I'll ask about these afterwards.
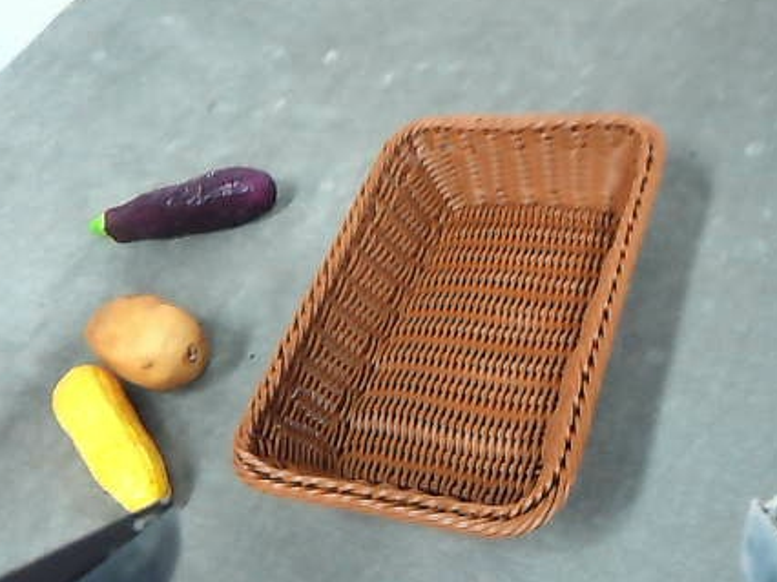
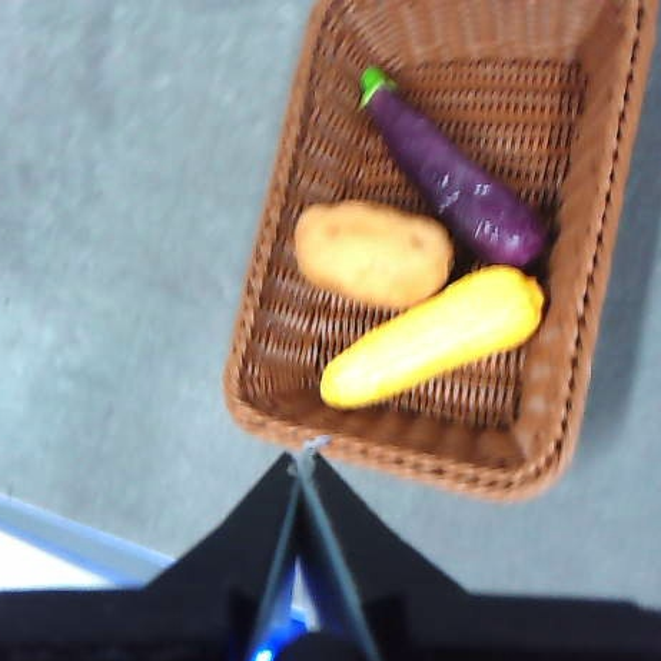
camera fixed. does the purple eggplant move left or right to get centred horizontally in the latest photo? Left
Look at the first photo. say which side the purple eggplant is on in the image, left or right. Left
